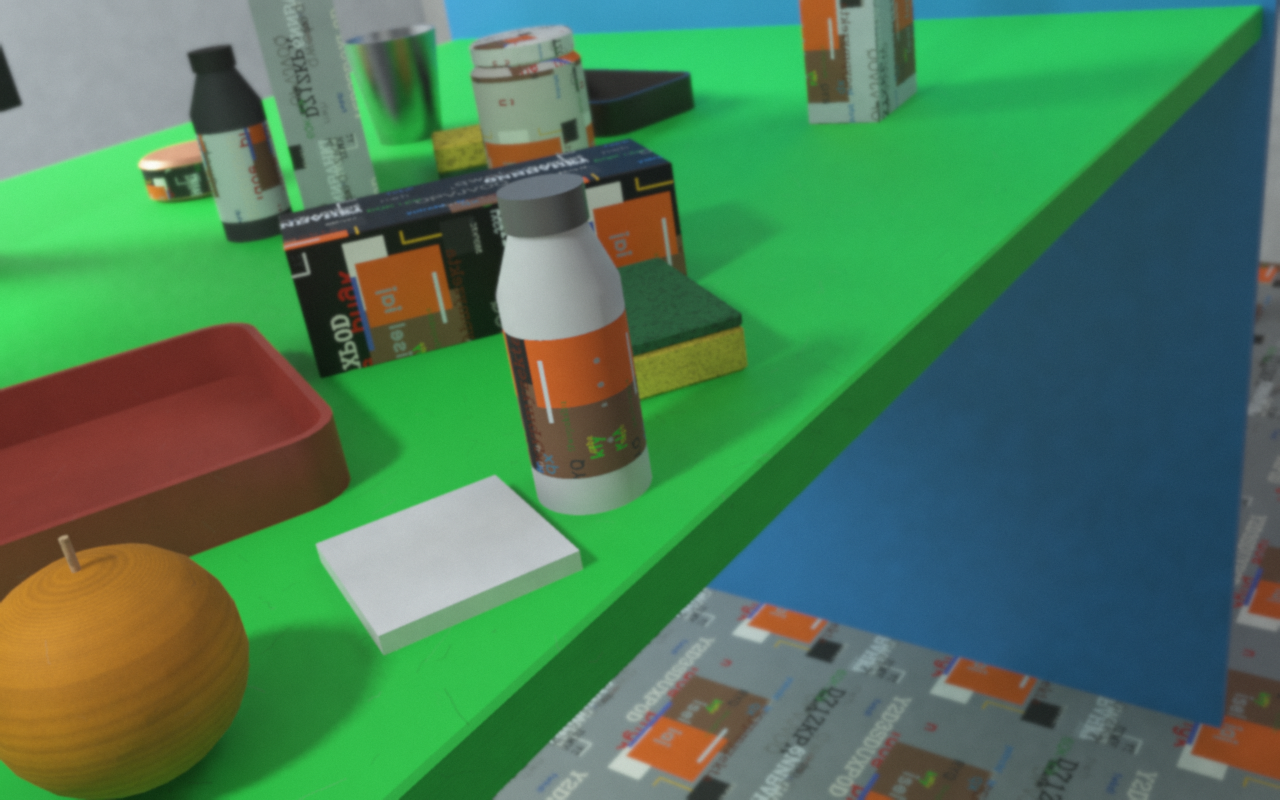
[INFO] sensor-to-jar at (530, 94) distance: 82.8 centimetres.
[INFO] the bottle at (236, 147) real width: 4.9 centimetres.
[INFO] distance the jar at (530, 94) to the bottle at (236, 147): 20.3 centimetres.
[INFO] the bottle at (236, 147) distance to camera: 82.2 centimetres.
